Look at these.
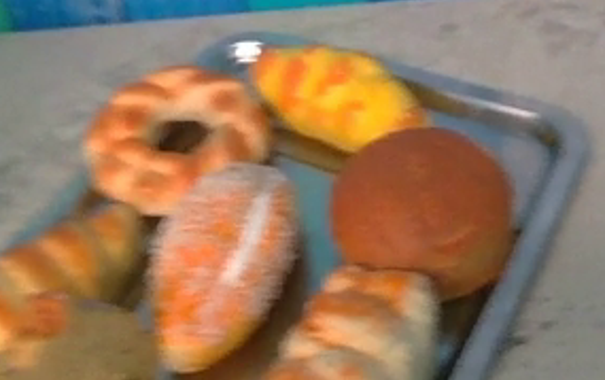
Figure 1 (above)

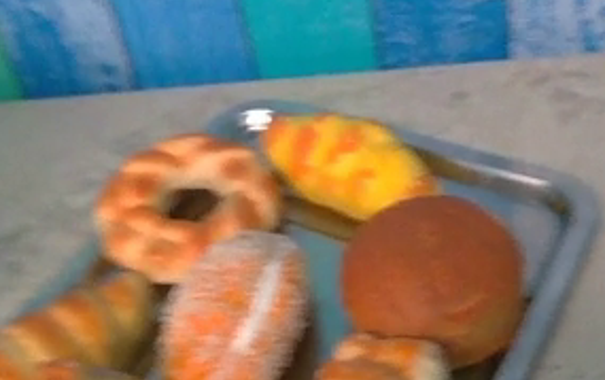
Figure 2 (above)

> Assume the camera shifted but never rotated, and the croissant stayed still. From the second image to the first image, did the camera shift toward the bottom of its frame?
yes
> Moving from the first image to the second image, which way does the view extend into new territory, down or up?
up
